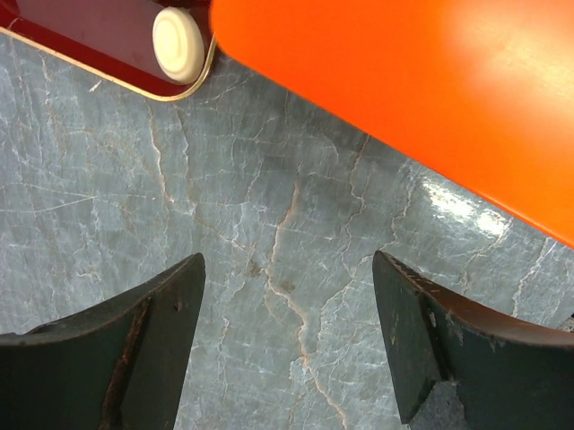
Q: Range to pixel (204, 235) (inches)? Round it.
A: 10 inches.
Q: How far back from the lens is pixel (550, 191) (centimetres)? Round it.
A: 12 centimetres.
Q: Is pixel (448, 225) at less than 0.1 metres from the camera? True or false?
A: False.
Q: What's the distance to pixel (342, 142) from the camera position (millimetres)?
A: 204 millimetres.
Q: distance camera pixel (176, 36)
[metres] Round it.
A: 0.19 metres.
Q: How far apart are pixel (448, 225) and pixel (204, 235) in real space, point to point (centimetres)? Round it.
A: 16 centimetres.
